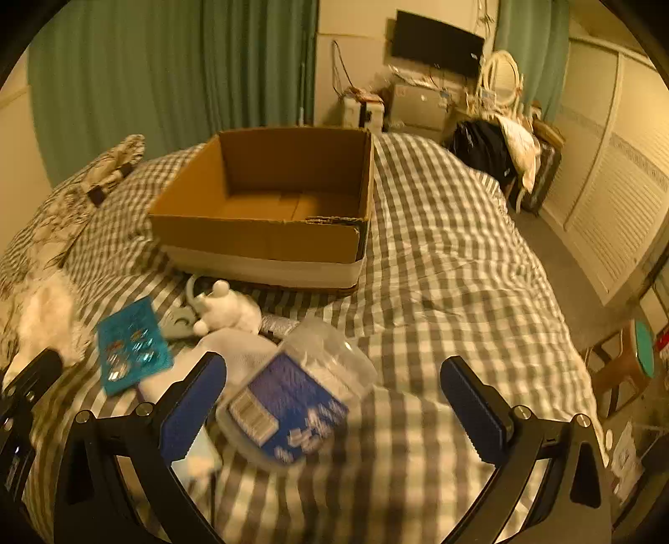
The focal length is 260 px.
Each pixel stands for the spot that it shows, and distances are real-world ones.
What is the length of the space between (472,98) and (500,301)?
208.8cm

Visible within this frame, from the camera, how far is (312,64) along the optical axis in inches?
57.69

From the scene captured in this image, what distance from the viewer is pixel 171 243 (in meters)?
0.222

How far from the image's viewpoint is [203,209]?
308 mm

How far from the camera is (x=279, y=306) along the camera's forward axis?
0.282 meters

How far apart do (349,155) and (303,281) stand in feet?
0.630

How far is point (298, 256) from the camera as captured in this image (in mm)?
220

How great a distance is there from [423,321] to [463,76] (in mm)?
2286

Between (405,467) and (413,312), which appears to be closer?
(405,467)

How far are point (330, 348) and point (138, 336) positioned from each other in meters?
0.167

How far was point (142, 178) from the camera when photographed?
33.3 cm

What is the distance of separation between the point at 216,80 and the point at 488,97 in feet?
7.220

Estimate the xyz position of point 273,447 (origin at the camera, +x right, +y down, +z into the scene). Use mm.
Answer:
(-32, 88, 112)

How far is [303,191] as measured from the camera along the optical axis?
0.378 m

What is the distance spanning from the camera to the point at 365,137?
298mm

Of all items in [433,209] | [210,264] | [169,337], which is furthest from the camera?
[433,209]

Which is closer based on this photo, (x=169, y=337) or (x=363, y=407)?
(x=363, y=407)

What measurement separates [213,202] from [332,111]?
190.5 cm

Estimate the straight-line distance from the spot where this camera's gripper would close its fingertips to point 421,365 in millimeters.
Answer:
74

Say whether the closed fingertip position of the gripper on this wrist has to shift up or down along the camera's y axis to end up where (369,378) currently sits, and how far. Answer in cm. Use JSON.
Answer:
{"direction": "down", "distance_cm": 2.1}

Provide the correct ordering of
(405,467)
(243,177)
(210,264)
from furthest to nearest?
(243,177), (210,264), (405,467)

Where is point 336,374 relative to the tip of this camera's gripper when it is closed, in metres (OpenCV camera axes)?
(0.000, 0.014, 0.003)

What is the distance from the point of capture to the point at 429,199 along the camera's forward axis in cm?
32.0

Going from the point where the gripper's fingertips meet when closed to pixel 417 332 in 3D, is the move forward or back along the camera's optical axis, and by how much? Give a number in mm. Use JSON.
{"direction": "forward", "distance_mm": 62}

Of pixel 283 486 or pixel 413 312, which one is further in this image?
pixel 413 312

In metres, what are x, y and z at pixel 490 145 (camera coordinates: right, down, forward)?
(0.689, -0.595, 0.865)

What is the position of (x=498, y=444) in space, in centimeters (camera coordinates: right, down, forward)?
(4.9, 4.8, 5.3)
